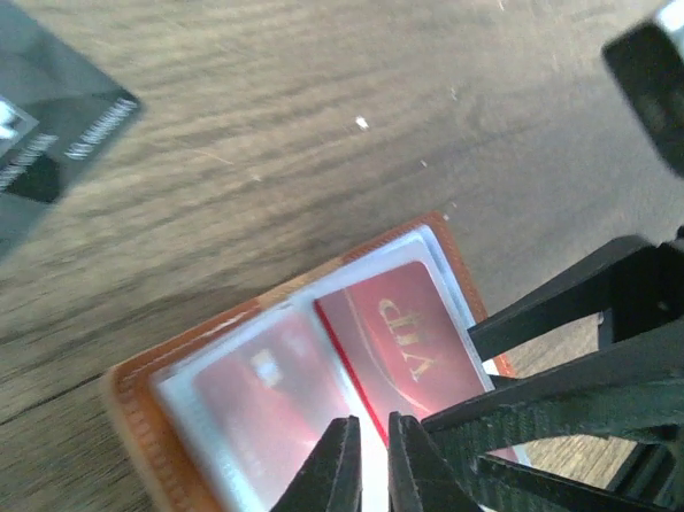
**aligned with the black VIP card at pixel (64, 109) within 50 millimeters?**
No

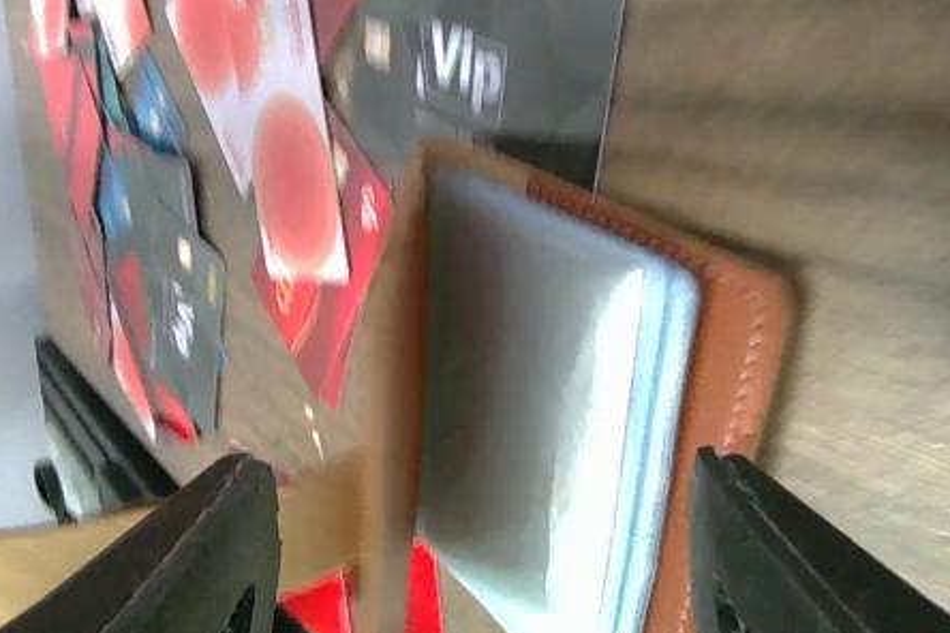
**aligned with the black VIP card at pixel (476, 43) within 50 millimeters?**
Yes

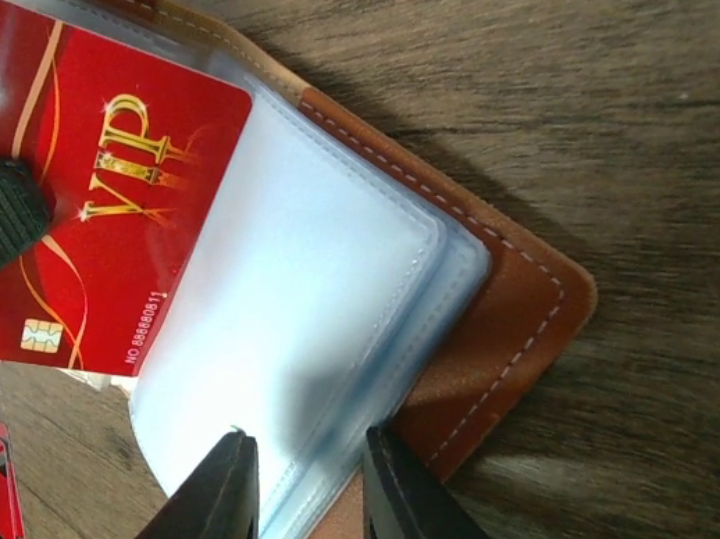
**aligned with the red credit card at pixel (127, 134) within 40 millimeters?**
No

